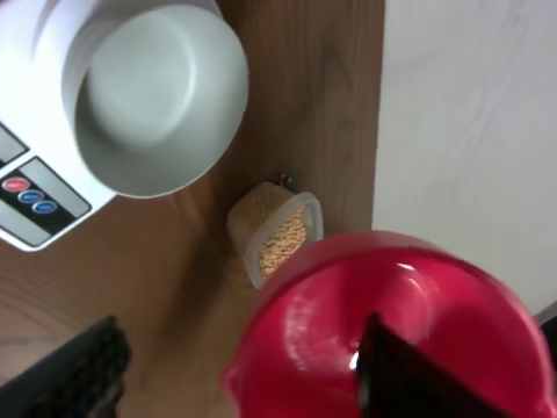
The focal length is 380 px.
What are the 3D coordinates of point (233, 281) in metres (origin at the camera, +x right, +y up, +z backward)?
(-0.071, -0.114, -0.589)

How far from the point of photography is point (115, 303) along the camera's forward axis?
16.18 inches

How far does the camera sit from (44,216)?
0.876 feet

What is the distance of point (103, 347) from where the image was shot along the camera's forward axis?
0.079 metres

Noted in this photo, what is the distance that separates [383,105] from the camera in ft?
1.952

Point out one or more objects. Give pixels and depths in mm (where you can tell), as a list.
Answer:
- clear tub (275, 232)
- pale wall (498, 138): 488 mm

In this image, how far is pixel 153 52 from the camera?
0.770ft

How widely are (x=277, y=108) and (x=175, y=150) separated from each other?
18.5 cm

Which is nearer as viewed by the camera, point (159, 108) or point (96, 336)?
point (96, 336)

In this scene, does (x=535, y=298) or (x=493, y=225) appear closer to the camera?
(x=493, y=225)

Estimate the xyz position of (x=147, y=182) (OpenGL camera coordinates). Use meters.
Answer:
(-0.089, 0.018, -0.249)

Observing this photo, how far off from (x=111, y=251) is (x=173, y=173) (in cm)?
15.2

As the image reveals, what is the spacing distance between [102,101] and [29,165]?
0.067m

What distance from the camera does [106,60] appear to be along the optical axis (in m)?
0.216

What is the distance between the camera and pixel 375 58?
0.516 metres

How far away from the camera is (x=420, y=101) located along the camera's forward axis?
1.758ft

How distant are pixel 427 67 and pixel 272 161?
22.7cm

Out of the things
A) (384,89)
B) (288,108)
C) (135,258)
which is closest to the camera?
(135,258)
